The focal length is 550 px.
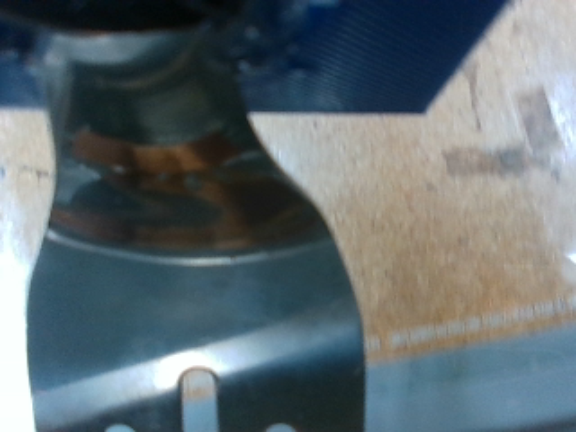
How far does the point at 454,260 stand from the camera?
22.4cm

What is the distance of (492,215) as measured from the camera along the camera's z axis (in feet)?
0.729

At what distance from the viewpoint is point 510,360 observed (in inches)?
6.07

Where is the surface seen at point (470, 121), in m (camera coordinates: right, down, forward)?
(0.071, -0.038, 0.226)

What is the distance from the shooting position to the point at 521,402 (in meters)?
0.150

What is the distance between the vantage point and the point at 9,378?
0.257 meters

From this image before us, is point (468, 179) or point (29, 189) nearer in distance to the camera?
point (468, 179)

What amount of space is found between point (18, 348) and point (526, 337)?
0.220 m

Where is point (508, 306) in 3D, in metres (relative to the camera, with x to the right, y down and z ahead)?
(0.084, 0.037, 0.219)

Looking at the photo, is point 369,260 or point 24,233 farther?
point 24,233

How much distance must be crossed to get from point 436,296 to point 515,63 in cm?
9.9

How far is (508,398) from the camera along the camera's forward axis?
0.151 meters

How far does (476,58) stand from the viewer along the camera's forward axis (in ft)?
0.746

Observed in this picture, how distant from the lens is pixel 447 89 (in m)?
0.229

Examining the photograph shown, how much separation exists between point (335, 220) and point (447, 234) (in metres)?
0.046

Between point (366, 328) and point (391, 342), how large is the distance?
0.012 metres

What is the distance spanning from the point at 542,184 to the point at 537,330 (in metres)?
0.083

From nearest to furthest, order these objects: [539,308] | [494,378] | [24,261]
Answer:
[494,378] < [539,308] < [24,261]

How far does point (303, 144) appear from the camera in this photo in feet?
0.783

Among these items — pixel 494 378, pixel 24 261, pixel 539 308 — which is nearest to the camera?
pixel 494 378

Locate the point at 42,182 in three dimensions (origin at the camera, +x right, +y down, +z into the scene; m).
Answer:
(-0.119, -0.015, 0.261)

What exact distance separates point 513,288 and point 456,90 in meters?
0.083
